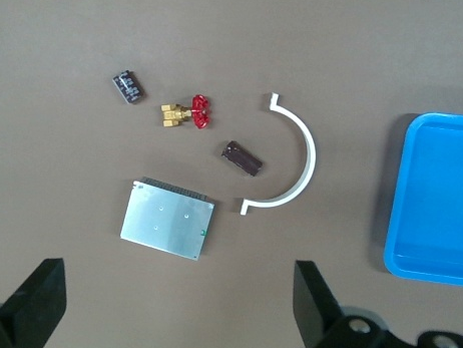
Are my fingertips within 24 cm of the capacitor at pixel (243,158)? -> No
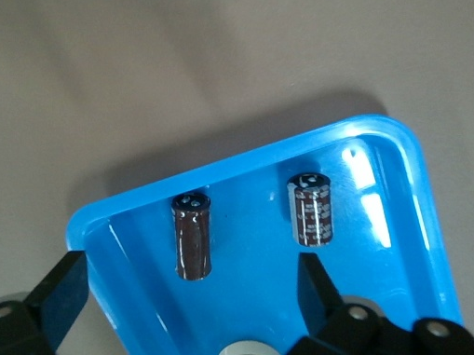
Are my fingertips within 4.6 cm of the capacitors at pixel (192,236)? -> No
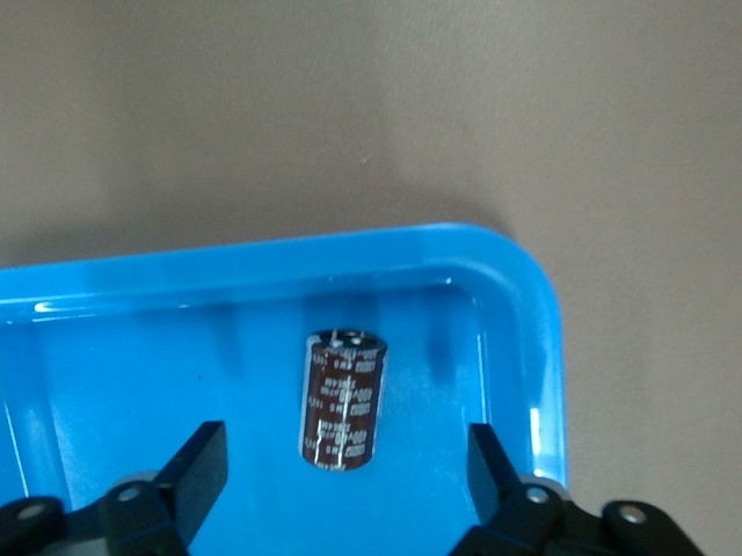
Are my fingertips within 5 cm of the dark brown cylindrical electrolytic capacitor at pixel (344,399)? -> Yes
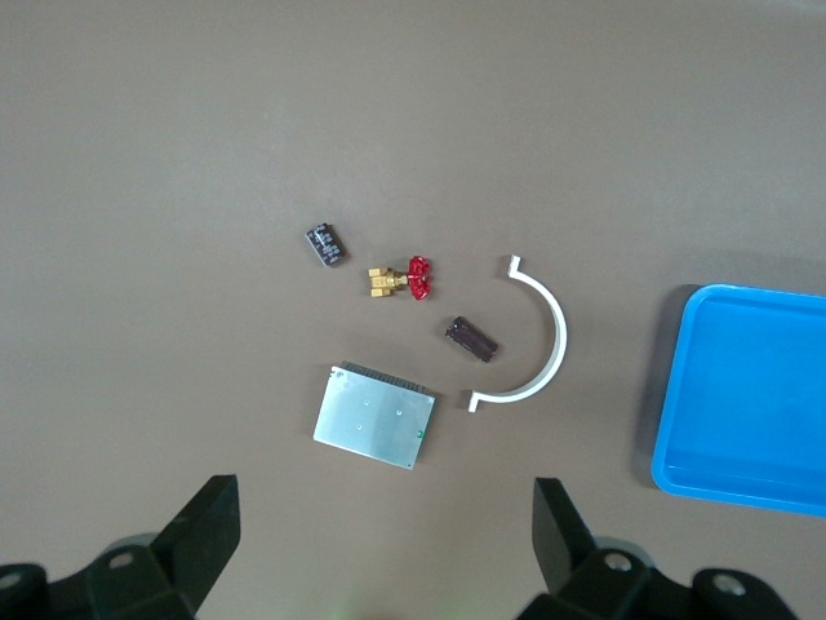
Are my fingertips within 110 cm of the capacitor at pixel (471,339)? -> Yes
